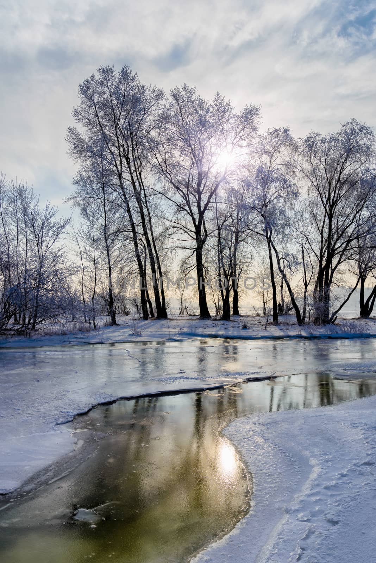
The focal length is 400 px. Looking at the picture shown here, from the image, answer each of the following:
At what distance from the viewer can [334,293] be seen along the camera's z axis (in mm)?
22125

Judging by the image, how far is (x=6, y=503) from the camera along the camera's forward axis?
3.40 meters

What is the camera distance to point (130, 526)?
3.03 metres

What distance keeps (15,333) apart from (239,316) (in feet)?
57.8

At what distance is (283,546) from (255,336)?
14.7 m

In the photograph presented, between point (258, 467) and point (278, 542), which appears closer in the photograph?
point (278, 542)

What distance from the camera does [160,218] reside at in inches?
963

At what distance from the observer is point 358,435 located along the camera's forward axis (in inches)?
186

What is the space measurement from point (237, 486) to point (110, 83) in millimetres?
23183

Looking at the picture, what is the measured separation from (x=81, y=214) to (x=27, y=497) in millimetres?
21356

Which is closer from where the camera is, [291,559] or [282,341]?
[291,559]

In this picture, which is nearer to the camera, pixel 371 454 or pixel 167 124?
pixel 371 454

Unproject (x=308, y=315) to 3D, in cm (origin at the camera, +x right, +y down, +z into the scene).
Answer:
(676, 188, 2222)

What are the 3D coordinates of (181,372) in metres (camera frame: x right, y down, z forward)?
(-0.15, 2.06, 9.05)

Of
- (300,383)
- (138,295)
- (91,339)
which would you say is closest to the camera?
(300,383)

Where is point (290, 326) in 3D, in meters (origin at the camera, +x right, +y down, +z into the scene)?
(5.65, 2.50, 21.97)

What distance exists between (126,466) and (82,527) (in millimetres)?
1105

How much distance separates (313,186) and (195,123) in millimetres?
7746

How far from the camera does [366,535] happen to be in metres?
2.71

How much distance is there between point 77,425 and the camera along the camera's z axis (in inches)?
214

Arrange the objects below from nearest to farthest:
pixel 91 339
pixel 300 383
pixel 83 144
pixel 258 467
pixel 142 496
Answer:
pixel 142 496 → pixel 258 467 → pixel 300 383 → pixel 91 339 → pixel 83 144

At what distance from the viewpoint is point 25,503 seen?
134 inches

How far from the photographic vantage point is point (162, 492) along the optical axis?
11.8ft
